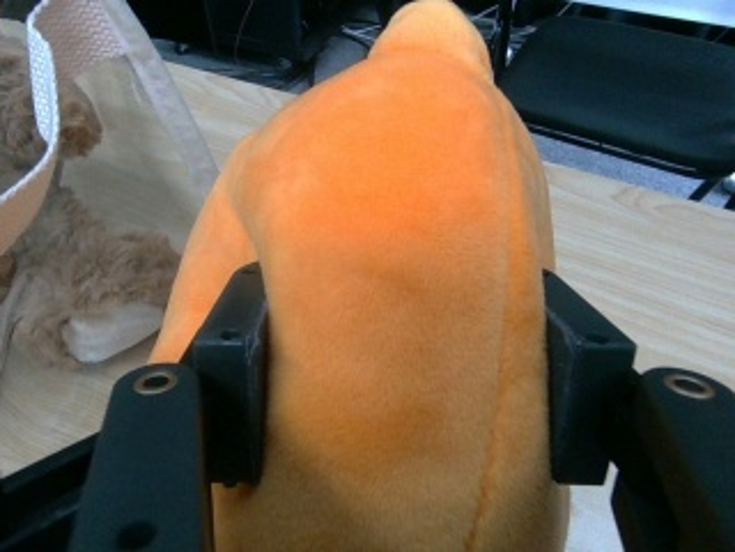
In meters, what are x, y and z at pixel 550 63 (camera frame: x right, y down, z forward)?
(0.301, -0.352, 0.842)

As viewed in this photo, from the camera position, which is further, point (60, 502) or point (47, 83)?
point (47, 83)

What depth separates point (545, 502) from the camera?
3.04 inches

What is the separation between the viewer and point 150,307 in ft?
0.762

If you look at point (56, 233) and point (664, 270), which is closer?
point (56, 233)

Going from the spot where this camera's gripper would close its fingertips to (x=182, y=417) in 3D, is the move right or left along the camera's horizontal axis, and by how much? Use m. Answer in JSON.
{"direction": "left", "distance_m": 0.026}

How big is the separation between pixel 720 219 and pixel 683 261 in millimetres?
56

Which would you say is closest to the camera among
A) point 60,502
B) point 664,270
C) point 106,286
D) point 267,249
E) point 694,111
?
point 60,502

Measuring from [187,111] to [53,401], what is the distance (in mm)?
168

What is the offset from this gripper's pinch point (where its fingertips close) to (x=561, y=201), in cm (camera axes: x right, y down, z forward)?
(13.3, -5.9, 24.5)

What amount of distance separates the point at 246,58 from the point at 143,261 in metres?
1.573

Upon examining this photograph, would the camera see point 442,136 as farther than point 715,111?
No

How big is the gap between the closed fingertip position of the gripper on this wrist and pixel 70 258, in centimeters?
18.1

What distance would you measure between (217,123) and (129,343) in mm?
234

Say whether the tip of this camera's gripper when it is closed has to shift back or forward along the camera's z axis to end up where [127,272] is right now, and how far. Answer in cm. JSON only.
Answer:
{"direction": "forward", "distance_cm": 11.2}

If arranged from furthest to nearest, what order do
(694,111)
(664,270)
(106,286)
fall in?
(694,111) → (664,270) → (106,286)

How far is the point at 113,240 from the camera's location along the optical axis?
232mm

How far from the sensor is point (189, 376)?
70mm

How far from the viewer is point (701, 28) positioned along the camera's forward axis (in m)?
1.527

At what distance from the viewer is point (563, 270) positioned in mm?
315

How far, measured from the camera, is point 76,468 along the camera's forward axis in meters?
0.066

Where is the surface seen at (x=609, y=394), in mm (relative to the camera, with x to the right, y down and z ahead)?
(36, 17, 75)

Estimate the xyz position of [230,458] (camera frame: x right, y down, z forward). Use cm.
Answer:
(-2.1, 2.8, 7.5)

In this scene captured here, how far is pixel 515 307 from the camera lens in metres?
0.080

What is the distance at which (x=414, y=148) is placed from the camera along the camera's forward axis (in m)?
0.086

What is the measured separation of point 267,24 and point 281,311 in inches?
63.52

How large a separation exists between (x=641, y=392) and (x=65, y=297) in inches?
9.07
